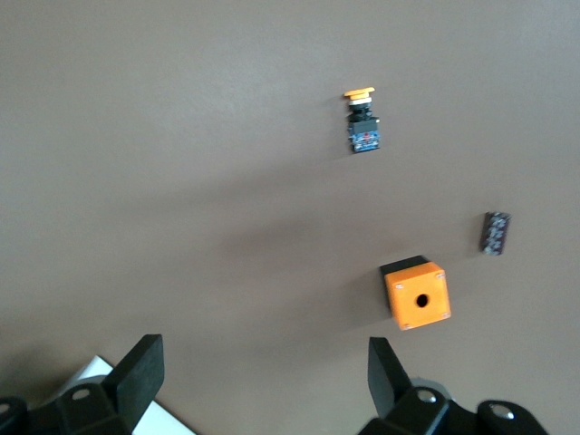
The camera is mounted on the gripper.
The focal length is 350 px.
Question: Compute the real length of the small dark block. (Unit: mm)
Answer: Approx. 66 mm.

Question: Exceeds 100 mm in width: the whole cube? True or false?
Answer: False.

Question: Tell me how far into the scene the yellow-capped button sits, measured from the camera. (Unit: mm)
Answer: Approx. 458 mm.

